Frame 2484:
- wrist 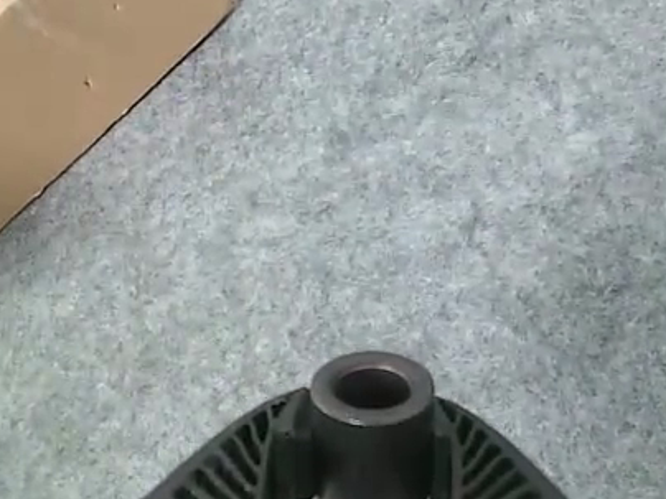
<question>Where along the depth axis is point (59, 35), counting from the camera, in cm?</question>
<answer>approx. 29.8 cm</answer>
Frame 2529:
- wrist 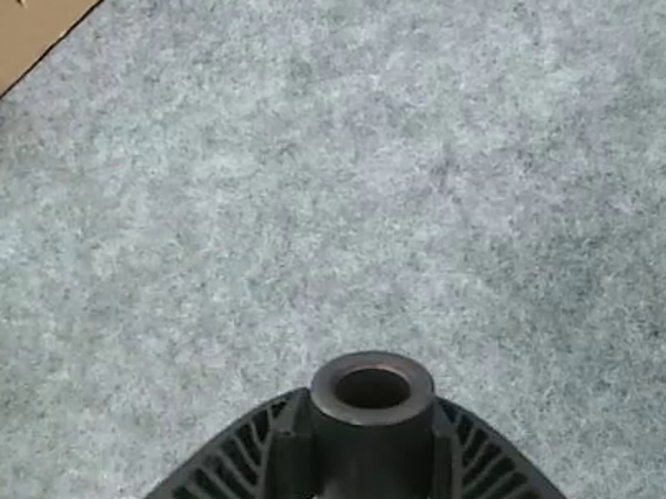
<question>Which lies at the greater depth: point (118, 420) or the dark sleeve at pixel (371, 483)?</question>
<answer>point (118, 420)</answer>
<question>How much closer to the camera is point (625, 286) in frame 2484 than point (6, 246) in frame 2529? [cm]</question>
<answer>7.1 cm</answer>
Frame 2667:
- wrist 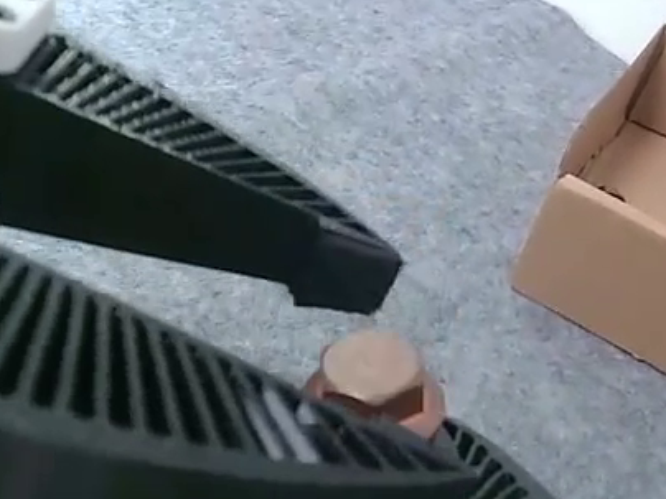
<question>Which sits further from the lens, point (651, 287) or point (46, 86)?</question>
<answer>point (651, 287)</answer>
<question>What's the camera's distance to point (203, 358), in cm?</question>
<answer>approx. 9.0 cm</answer>
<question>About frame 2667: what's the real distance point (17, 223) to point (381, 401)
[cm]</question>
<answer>approx. 5.9 cm</answer>
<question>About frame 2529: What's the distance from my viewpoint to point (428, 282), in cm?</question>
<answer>approx. 22.6 cm</answer>
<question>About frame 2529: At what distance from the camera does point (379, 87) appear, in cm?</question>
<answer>approx. 25.3 cm</answer>
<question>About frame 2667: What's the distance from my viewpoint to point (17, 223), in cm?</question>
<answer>approx. 11.4 cm</answer>
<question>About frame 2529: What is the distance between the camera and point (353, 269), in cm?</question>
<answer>approx. 23.6 cm</answer>
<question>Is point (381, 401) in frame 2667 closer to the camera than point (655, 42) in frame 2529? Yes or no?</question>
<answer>yes</answer>
